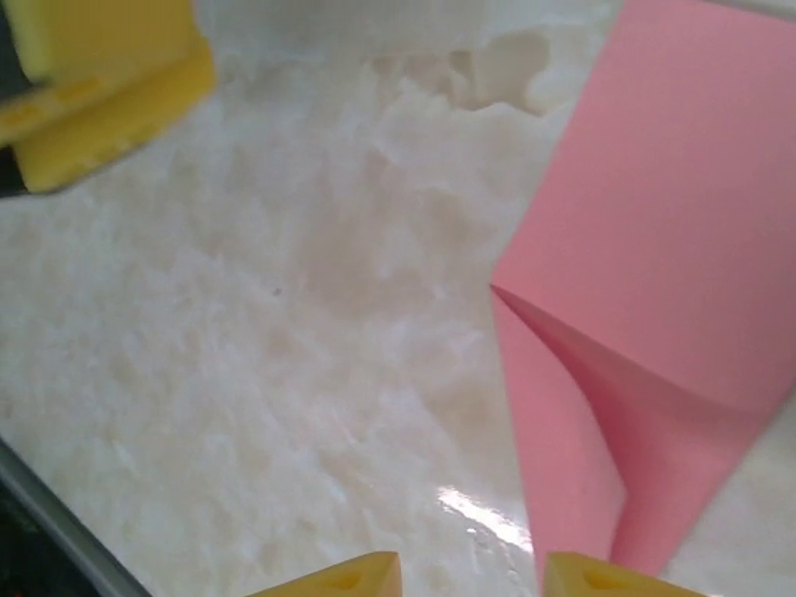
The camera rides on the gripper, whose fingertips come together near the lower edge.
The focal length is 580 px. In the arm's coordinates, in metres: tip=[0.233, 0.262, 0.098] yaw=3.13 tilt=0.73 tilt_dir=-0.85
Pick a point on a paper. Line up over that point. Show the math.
Paper: at (746, 162)
Where the gripper would land: (628, 496)
Error right in the image: about 0.035 m
Error up in the image: about 0.091 m
Image right, in the arm's axes = (cos(yaw), sin(yaw)) = (cos(3.13), sin(3.13)) = (-1.000, 0.012)
Image up, in the arm's axes = (-sin(yaw), cos(yaw)) = (-0.012, -1.000)
Move = error right * image right + error up * image up = 0.035 * (-1.000, 0.012) + 0.091 * (-0.012, -1.000) = (-0.036, -0.091) m
Goal = tip + move = (0.233, 0.262) + (-0.036, -0.091) = (0.197, 0.171) m
Length of the move = sqrt((-0.036)^2 + (-0.091)^2) = 0.098 m
Lined up before the move (within 0.02 m)? 0.098 >= 0.02, so no
